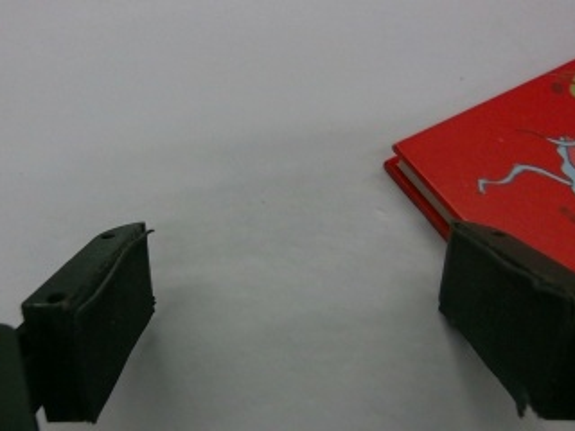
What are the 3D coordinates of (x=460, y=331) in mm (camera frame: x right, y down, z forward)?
(40, 27, 93)

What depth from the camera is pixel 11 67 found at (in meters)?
0.159

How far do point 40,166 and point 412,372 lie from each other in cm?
13.4

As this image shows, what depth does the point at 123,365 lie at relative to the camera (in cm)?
7.3

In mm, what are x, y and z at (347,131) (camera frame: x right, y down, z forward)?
(20, -29, 135)

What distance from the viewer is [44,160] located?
0.434 feet

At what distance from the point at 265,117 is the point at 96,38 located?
0.302ft

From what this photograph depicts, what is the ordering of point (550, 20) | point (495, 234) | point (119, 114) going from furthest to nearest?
point (550, 20), point (119, 114), point (495, 234)

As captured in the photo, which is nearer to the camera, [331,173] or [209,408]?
[209,408]

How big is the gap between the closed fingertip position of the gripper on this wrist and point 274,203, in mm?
15

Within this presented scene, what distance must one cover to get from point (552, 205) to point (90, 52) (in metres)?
0.177

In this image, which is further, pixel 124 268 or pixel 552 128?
pixel 552 128

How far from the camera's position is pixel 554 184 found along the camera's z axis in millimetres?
108

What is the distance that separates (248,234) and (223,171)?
2.5 cm

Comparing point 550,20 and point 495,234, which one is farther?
point 550,20

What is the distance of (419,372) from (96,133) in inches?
5.10

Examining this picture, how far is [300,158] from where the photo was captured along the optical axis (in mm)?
130

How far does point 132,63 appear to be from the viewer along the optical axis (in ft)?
0.516

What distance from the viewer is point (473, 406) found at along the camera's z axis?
0.092 m

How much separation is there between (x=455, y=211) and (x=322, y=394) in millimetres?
58

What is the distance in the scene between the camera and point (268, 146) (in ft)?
0.436

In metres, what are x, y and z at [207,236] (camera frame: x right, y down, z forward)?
(-0.024, 0.006, 0.116)

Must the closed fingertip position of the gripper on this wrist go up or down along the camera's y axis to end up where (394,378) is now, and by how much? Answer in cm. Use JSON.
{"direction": "down", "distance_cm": 3.2}

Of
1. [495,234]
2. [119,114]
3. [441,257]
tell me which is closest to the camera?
[495,234]

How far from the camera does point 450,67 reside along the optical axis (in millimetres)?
150

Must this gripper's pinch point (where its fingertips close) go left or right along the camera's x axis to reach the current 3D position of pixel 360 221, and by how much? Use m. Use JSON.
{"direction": "right", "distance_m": 0.018}

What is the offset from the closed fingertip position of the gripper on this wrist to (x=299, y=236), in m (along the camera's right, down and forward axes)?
(0.000, -0.001, 0.002)
